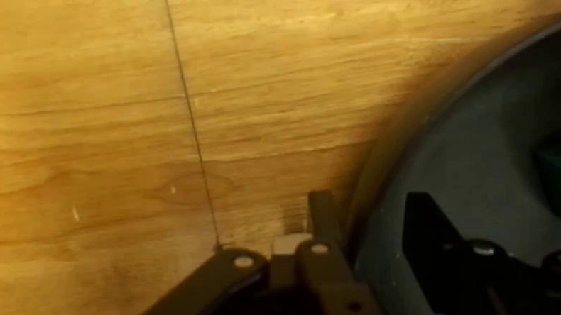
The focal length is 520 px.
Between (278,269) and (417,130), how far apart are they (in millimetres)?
54

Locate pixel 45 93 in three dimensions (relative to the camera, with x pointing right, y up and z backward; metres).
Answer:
(-0.081, 0.022, -0.180)

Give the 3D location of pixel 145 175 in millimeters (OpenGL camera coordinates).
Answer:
(-49, -7, -191)

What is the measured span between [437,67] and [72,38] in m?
0.130

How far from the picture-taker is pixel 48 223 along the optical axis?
0.625ft

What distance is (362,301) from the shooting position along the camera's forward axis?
9.9 centimetres

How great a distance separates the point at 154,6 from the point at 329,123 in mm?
74

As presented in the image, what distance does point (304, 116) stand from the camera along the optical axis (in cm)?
19.2

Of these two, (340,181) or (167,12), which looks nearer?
(167,12)

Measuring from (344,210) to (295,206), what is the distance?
1.9 cm

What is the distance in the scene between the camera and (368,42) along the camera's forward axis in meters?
0.188

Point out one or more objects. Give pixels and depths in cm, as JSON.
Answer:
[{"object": "bowl", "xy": [469, 141], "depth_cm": 18.7}]

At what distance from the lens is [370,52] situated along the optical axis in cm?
18.9

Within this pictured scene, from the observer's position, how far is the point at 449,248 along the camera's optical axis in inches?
5.26

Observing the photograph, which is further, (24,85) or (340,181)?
(340,181)

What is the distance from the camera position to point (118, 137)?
0.186m

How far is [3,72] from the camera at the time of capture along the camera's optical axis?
17.7cm
